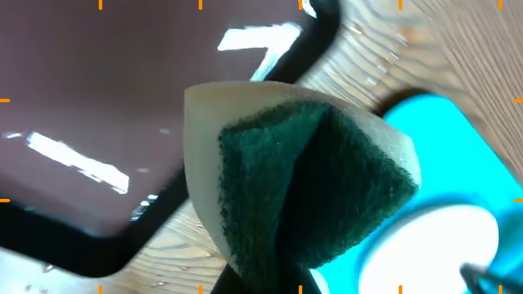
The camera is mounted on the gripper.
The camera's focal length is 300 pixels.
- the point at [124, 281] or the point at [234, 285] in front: The point at [234, 285]
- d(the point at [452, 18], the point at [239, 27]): 17.5 cm
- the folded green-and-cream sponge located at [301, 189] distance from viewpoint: 6.6 cm
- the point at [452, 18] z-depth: 24.3 cm
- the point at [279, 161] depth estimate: 6.2 cm
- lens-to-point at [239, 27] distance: 20.8 cm
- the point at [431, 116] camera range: 27.7 cm
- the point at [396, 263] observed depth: 36.9 cm
